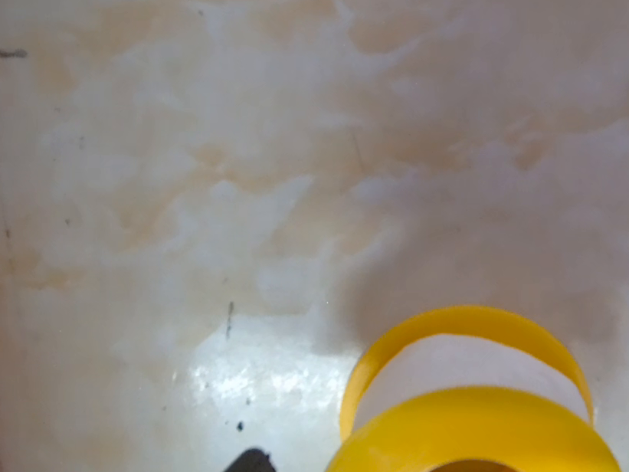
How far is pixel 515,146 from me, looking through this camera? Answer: About 9.6cm
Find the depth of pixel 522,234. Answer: About 10.1cm
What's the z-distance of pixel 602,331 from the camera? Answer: About 10.3cm
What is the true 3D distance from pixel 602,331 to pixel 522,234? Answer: About 2.8cm
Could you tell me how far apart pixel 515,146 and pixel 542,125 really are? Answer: About 0.7cm
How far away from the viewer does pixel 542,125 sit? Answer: About 9.3cm
